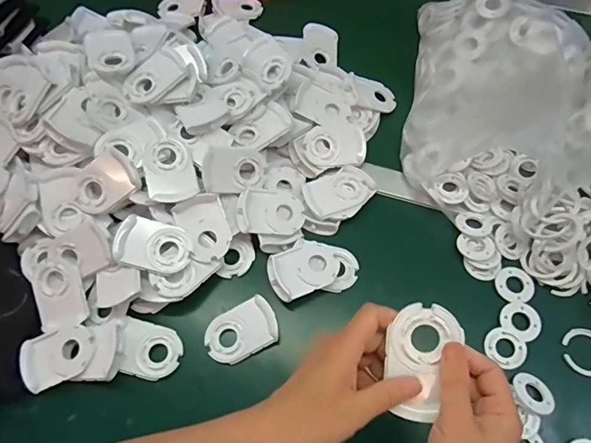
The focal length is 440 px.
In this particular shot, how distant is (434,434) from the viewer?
0.976 feet

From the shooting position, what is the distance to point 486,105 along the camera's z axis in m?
0.543

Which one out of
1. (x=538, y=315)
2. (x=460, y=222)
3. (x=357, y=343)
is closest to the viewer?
(x=357, y=343)

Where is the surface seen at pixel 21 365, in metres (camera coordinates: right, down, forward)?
(-0.293, 0.154, 0.480)

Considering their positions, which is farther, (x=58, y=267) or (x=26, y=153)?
(x=26, y=153)

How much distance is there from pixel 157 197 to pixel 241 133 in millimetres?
141

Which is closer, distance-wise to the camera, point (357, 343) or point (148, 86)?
point (357, 343)

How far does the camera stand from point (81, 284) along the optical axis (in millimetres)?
514

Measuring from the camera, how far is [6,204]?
53.1 centimetres

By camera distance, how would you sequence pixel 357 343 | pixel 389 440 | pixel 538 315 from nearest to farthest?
1. pixel 357 343
2. pixel 389 440
3. pixel 538 315

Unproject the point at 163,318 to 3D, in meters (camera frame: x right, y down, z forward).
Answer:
(-0.154, 0.115, 0.522)

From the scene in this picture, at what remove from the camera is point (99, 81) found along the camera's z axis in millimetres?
549

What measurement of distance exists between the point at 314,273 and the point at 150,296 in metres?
0.188

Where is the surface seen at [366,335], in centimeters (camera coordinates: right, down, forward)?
(5.3, 8.5, 32.6)

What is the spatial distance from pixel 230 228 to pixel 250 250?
0.038m

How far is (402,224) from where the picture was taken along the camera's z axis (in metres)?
0.563

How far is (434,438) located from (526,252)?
325mm

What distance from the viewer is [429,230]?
1.829ft

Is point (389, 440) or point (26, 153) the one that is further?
point (26, 153)

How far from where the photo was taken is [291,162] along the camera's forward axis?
597 mm

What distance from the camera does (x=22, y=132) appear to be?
546 mm

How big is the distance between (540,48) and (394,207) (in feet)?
0.947

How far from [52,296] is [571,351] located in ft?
1.938
